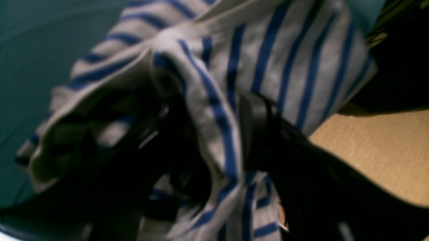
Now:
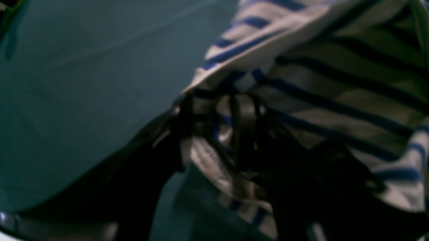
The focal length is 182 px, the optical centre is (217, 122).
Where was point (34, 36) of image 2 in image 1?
out of view
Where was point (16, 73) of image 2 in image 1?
out of view
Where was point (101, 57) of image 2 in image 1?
out of view
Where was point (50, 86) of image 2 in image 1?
out of view
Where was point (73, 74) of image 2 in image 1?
out of view
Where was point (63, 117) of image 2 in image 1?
out of view
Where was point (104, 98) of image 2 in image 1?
out of view
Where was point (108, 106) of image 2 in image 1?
out of view
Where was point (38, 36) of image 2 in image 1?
out of view
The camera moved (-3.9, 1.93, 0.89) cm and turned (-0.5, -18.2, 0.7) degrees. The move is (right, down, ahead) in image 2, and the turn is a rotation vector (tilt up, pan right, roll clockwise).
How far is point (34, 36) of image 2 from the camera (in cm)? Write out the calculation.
Match in image 1: out of view, so can't triangulate
Depth by eye ≈ 25.8 cm
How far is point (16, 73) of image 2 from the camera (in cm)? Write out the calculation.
Match in image 1: out of view, so can't triangulate
Depth by eye ≈ 25.8 cm
